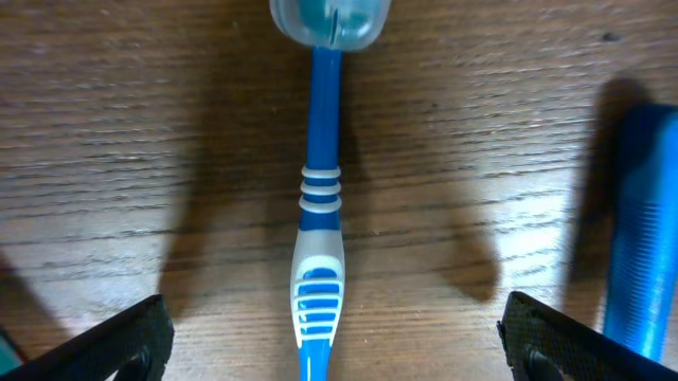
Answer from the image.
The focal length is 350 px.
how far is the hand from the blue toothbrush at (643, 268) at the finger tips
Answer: 7.6 cm
